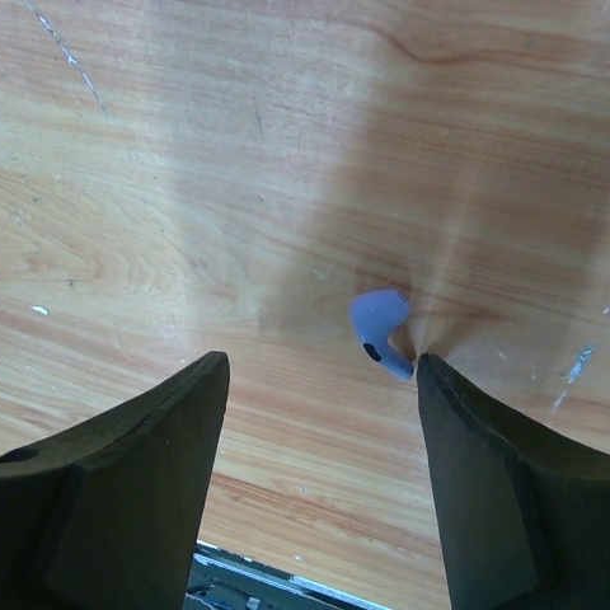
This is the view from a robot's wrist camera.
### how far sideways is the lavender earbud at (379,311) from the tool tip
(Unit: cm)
1.7 centimetres to the right

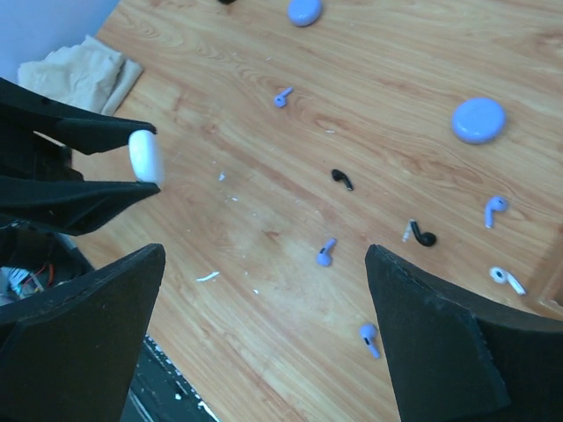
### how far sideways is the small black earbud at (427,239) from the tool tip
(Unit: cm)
15.7 centimetres to the right

